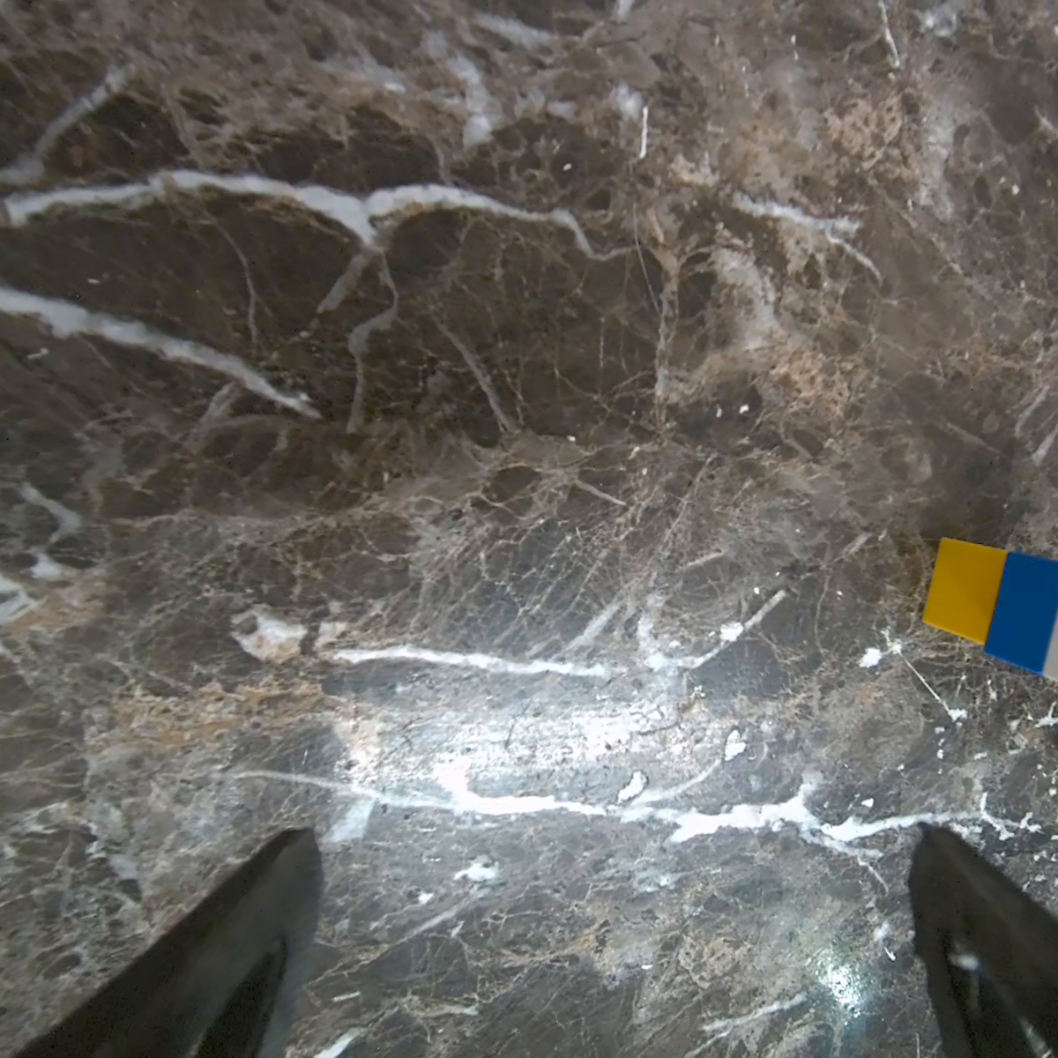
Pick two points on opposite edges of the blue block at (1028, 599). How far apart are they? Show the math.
Physical size ≈ 3.1 cm
Edge pixels: (1012, 663), (1039, 558)
Size in the image = √((1039 - 1012)² + (663 - 558)²) = 108 px
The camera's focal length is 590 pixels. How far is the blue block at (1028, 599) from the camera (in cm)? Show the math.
Distance = focal length × physical size / size in the image = 590 × 3.1 / 108 = 16.9 cm
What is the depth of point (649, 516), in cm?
18.5
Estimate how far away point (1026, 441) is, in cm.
23.7
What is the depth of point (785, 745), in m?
0.22
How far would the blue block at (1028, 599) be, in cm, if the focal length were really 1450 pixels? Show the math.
Distance = focal length × physical size / size in the image = 1450 × 3.1 / 108 = 41.6 cm
